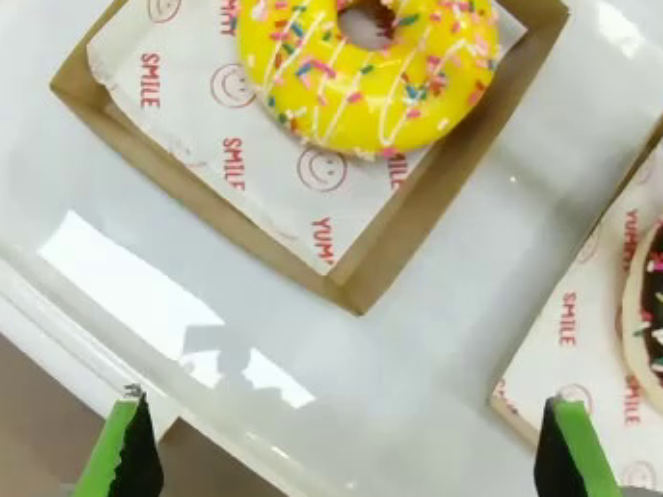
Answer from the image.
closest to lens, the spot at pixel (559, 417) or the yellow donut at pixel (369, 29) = spot at pixel (559, 417)
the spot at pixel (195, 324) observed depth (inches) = 10
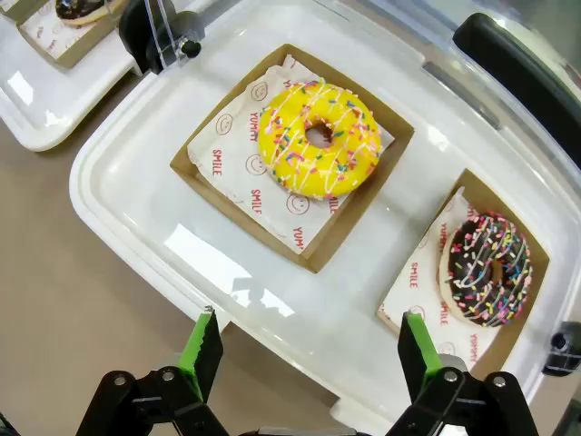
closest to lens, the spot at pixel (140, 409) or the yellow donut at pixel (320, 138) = spot at pixel (140, 409)
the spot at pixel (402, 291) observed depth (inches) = 10
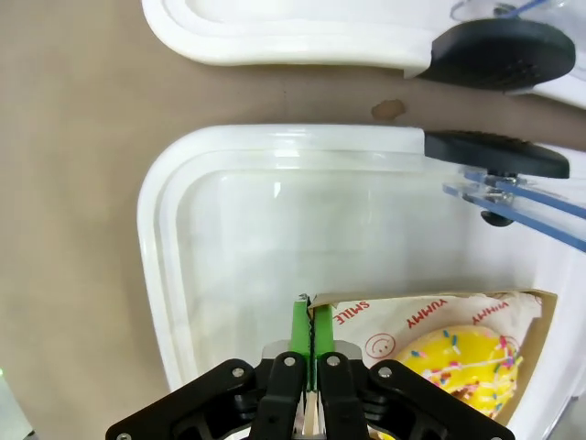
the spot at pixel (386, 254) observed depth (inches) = 6
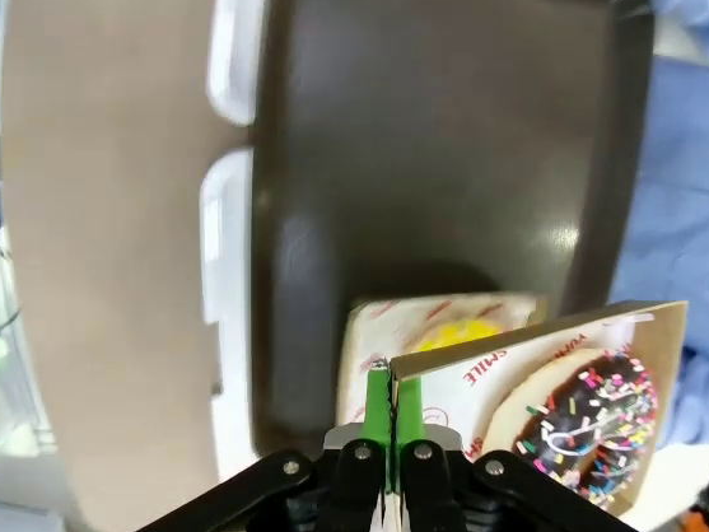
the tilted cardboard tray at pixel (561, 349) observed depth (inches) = 7
